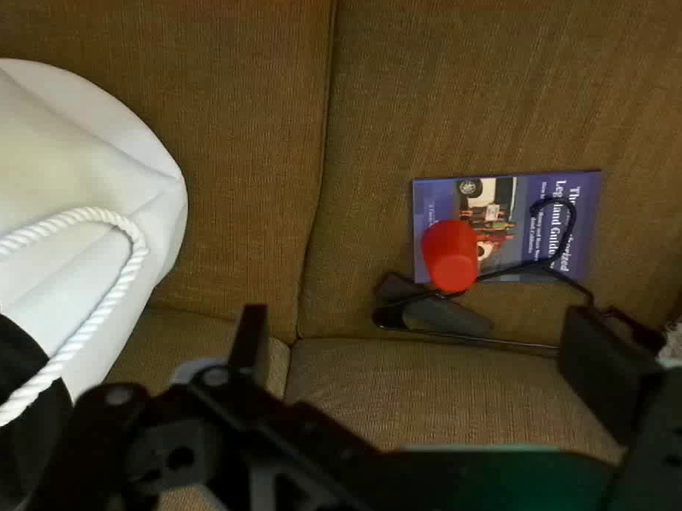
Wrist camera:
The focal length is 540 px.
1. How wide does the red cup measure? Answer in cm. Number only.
7.0
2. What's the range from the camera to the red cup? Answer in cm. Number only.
69.0
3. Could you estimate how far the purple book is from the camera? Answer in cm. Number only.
70.8
